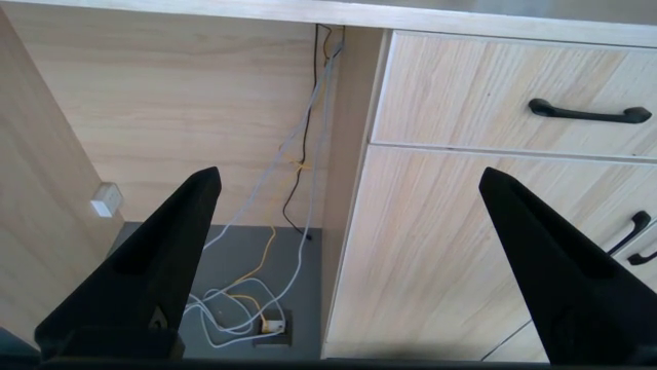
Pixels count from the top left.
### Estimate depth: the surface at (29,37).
792 millimeters

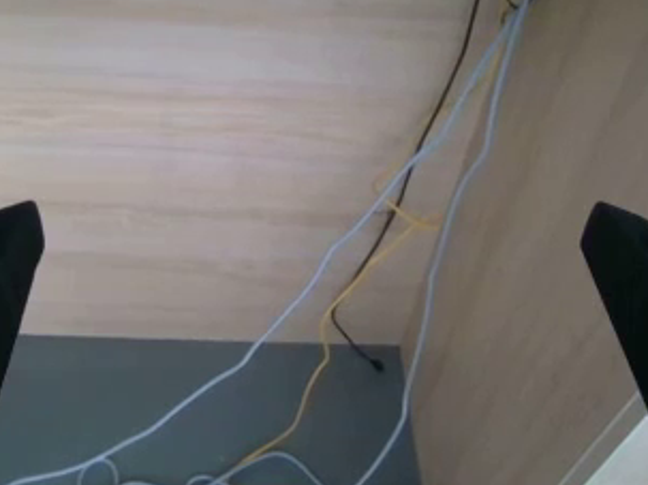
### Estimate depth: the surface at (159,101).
906 millimeters

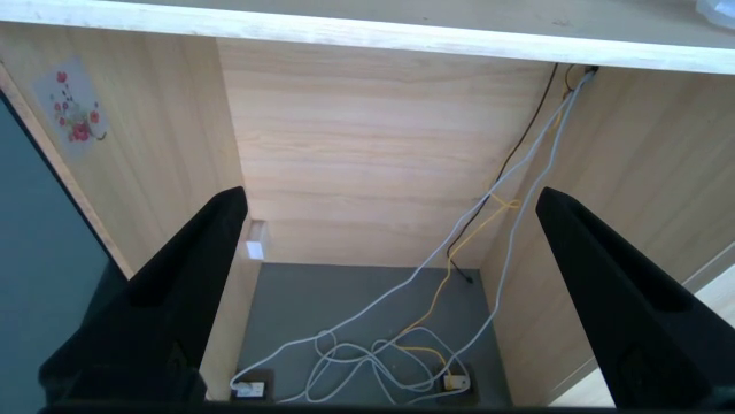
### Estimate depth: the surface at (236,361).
1020 millimeters

